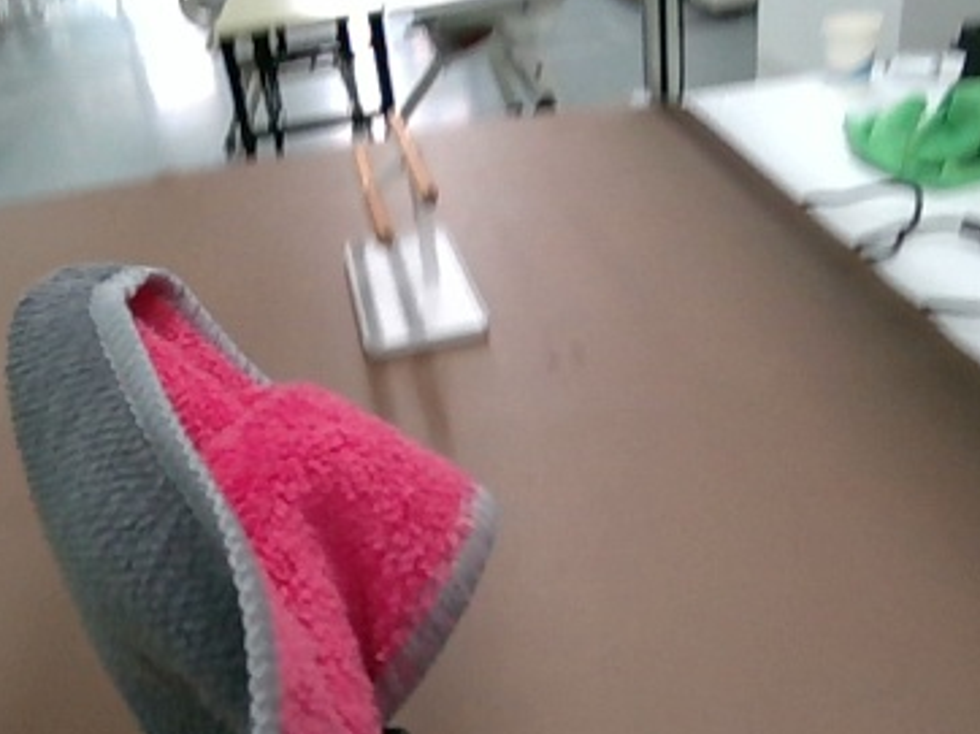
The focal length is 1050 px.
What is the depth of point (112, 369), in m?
0.15
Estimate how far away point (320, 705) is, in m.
0.13
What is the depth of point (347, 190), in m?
1.23
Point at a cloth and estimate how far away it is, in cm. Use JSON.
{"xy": [269, 556], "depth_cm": 14.5}
